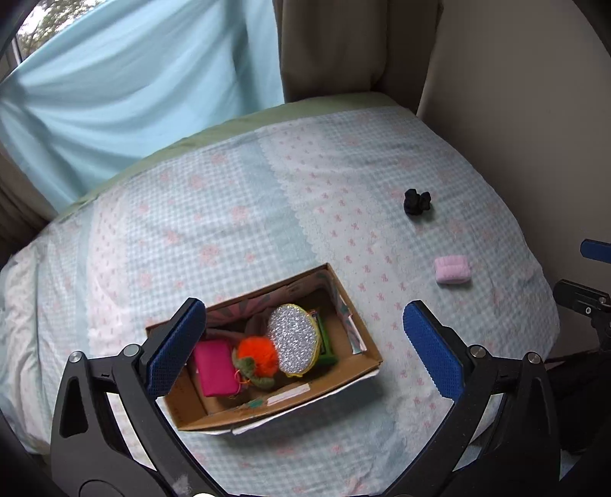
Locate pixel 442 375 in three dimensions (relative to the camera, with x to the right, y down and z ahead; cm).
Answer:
(5.1, 5.3, 6.6)

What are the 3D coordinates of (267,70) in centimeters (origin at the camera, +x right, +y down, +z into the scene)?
(-15.3, -64.6, 75.3)

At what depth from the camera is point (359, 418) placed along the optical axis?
297mm

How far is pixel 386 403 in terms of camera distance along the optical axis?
1.004ft

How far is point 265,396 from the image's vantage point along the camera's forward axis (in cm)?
29.7

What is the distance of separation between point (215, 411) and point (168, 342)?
1.187 feet

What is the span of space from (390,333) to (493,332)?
9.44 inches

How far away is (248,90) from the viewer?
2.646ft

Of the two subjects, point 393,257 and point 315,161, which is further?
point 315,161

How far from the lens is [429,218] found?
0.477 meters

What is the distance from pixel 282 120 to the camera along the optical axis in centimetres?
64.8

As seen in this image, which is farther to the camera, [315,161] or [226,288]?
[315,161]

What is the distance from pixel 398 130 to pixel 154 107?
87.3 centimetres

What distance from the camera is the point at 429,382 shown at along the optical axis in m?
0.314

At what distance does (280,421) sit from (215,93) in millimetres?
1029

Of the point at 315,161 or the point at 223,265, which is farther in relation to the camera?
the point at 315,161

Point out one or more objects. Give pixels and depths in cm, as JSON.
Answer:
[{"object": "black scrunchie", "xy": [417, 202], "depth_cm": 45.3}, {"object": "beige curtain", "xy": [344, 46], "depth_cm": 56.4}, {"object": "pink pouch", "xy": [214, 367], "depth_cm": 30.5}, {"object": "pink rolled cloth", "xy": [453, 270], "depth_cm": 38.5}, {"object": "cardboard box", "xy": [365, 333], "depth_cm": 28.9}, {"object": "light blue curtain", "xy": [134, 88], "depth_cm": 55.1}]

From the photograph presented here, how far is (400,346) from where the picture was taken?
357 millimetres
